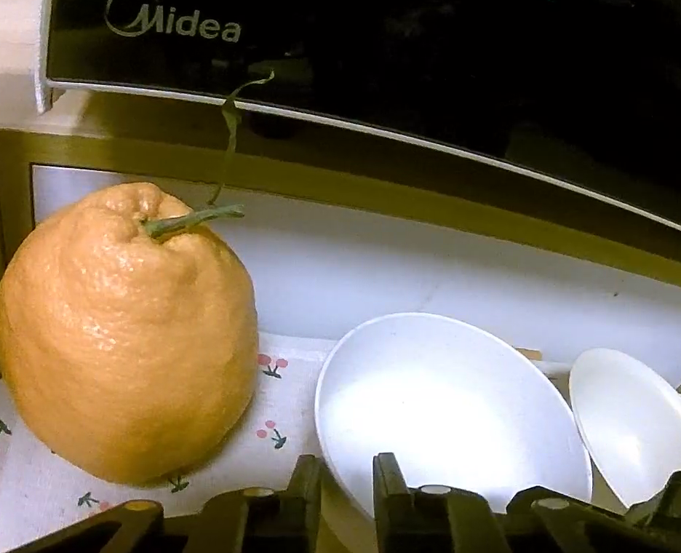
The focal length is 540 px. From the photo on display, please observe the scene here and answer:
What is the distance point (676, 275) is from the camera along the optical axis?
0.967 ft

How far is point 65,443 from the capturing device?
147 millimetres

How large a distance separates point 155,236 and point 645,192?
0.597 feet

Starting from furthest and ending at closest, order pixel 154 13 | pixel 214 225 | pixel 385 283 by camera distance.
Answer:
pixel 385 283 → pixel 214 225 → pixel 154 13

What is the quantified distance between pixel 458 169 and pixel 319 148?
69mm

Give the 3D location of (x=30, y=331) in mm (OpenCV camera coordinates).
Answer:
(-89, 13, 137)

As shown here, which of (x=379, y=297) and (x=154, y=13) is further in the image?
(x=379, y=297)

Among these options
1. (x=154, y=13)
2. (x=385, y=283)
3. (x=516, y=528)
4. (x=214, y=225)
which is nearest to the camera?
(x=516, y=528)

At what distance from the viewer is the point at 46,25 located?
5.03 inches

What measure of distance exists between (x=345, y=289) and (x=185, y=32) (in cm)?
16.0

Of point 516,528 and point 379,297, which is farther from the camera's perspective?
point 379,297

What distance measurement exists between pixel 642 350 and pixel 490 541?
32.8cm

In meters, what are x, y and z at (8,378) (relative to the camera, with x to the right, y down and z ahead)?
(-0.109, 0.030, 0.152)

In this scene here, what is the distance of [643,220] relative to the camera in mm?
291

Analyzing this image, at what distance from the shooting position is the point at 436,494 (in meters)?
0.10

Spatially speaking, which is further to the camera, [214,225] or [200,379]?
[214,225]

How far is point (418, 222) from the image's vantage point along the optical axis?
0.827 feet

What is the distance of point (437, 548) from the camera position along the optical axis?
0.09 m

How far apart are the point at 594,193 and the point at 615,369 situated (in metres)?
0.11

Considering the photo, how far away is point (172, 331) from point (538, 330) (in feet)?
0.78

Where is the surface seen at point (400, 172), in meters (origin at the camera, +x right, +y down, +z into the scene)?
(0.027, -0.048, 0.242)

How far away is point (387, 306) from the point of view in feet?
0.93

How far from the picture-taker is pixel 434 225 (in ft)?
0.83
